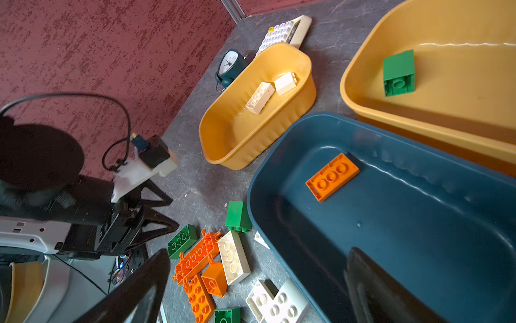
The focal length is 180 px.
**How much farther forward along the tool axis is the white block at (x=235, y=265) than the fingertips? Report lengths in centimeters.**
11 cm

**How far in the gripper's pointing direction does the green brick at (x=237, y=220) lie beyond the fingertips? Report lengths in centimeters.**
15 cm

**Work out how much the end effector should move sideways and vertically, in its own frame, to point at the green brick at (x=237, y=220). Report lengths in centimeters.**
left 3 cm, down 12 cm

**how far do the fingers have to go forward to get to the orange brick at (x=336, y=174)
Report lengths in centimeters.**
15 cm

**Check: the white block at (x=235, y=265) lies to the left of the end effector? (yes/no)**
yes

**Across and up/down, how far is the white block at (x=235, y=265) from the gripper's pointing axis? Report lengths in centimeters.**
left 3 cm, down 16 cm

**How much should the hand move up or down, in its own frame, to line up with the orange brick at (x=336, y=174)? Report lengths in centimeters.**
down 4 cm

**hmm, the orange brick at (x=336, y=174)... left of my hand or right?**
right

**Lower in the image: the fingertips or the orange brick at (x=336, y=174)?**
the fingertips

